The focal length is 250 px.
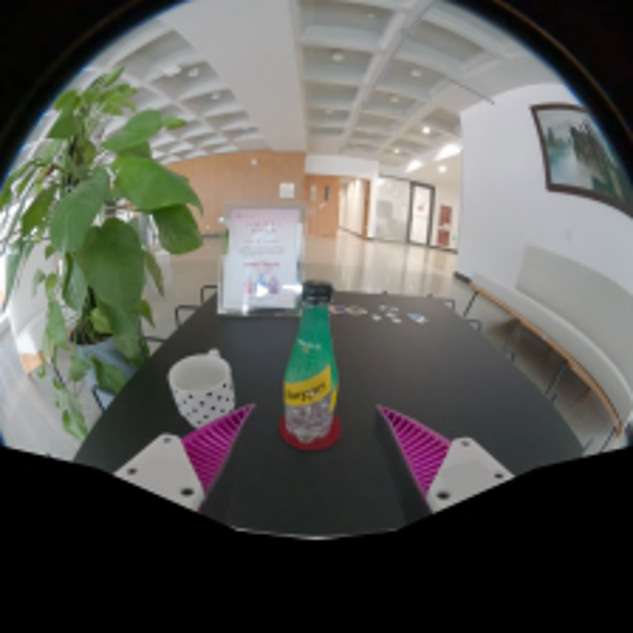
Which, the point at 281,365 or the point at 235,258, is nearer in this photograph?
the point at 281,365

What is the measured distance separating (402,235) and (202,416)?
7.128 m

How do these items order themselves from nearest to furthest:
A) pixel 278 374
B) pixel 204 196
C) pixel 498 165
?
pixel 278 374, pixel 498 165, pixel 204 196

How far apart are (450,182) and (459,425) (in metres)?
6.738

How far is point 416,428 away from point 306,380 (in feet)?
0.510

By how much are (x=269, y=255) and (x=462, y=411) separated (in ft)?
1.999

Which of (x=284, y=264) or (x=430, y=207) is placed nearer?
(x=284, y=264)

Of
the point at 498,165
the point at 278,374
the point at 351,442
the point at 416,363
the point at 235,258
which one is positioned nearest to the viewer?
the point at 351,442

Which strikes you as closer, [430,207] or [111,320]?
[111,320]

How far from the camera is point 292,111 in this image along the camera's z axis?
11.043 ft

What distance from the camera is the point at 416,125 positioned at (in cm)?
360.7

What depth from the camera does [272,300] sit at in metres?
0.693

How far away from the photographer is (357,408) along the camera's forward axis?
37.2 centimetres

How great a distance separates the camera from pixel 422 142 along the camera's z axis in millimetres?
4409

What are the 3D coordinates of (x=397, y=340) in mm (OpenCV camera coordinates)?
(204, 63, 606)

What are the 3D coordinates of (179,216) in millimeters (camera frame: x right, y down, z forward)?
(-449, -325, 669)

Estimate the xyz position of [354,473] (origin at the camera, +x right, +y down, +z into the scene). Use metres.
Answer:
(0.046, 0.193, 0.256)

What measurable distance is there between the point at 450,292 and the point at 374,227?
4255 mm

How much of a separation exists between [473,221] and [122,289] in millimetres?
3723

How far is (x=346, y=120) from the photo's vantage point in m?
4.076

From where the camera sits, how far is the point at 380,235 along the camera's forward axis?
652.7 cm

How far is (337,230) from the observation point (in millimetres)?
6901

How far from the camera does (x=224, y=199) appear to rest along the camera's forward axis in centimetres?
609.2
